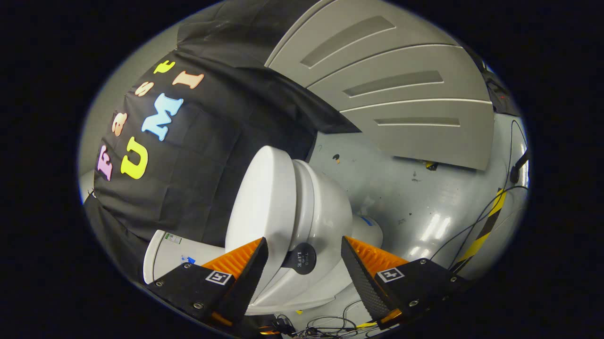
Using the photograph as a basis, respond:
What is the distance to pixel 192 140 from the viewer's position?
866 mm

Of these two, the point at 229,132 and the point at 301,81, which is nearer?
the point at 301,81

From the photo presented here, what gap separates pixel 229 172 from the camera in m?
1.001

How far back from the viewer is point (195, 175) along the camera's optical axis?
90.1cm

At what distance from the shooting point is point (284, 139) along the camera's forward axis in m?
1.144

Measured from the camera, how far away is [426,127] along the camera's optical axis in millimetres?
244

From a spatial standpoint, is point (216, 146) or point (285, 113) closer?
point (216, 146)

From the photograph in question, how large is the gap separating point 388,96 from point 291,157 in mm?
981

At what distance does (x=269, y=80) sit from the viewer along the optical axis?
0.918m

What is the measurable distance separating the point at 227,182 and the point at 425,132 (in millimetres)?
1131

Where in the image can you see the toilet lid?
(262, 202)

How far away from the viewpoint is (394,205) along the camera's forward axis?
499 millimetres

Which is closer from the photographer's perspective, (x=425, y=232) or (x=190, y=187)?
(x=425, y=232)

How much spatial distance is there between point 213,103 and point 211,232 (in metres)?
1.136

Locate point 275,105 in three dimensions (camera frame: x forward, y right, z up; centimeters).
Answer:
(107.8, -24.2, 63.5)

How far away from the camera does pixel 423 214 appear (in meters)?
0.398

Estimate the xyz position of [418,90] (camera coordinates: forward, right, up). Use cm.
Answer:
(16.3, 18.6, 16.2)

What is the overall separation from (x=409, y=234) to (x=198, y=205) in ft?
4.119
